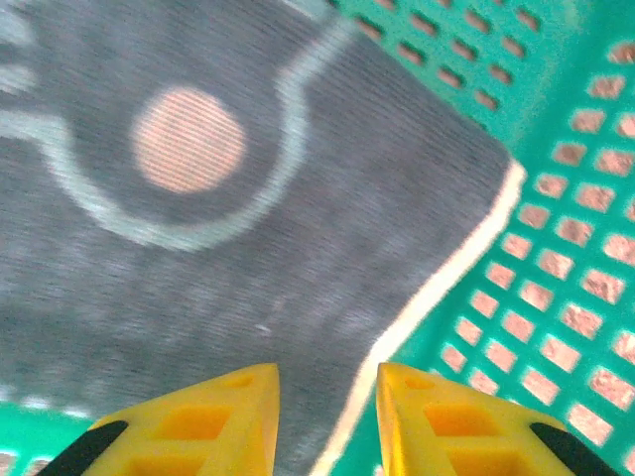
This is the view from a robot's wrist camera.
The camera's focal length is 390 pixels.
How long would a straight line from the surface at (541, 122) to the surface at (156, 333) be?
Around 135 mm, point to point.

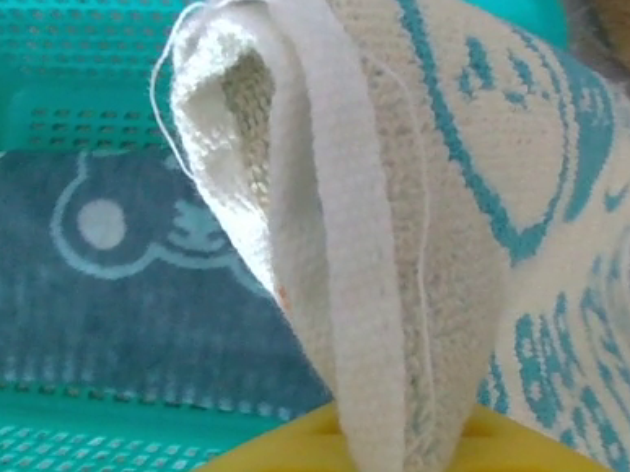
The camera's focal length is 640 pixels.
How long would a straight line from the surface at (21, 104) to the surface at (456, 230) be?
Around 392 mm, point to point.

